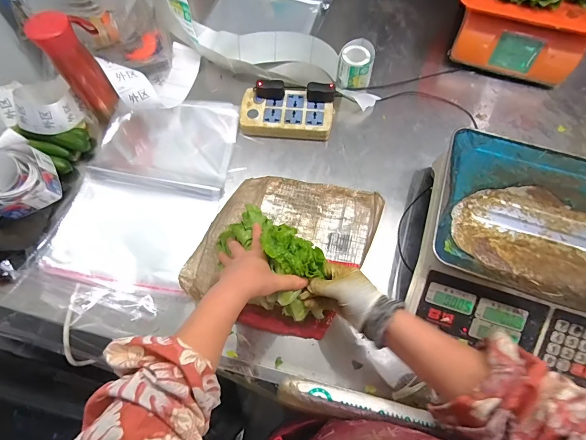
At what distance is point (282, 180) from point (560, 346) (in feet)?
1.59

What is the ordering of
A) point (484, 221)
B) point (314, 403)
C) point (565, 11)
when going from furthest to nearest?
point (565, 11)
point (484, 221)
point (314, 403)

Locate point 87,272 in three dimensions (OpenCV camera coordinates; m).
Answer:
(-0.336, 0.086, 0.534)

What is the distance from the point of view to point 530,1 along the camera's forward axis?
61.4 cm

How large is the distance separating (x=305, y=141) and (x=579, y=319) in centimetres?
50.8

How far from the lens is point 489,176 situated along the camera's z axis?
19.94 inches

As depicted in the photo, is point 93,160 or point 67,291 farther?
point 93,160

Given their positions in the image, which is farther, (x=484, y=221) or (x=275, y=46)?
(x=275, y=46)

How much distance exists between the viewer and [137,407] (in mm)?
256

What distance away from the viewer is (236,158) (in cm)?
63.7

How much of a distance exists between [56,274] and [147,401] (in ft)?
1.24

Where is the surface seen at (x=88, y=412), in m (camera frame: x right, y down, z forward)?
(-0.178, 0.168, 0.286)

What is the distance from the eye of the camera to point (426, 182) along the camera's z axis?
62.6 centimetres

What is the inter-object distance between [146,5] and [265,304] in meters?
0.68

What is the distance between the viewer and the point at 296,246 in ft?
1.55

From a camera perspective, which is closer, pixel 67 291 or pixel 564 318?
pixel 564 318

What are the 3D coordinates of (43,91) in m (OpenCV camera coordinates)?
(-0.468, -0.242, 0.614)

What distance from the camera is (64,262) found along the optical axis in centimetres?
53.6

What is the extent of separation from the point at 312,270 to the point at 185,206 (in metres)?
0.28

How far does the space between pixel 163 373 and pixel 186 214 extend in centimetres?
35.1

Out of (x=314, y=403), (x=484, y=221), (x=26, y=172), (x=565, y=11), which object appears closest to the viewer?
(x=314, y=403)

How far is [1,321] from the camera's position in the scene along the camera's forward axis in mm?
506

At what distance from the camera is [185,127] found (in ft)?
2.16
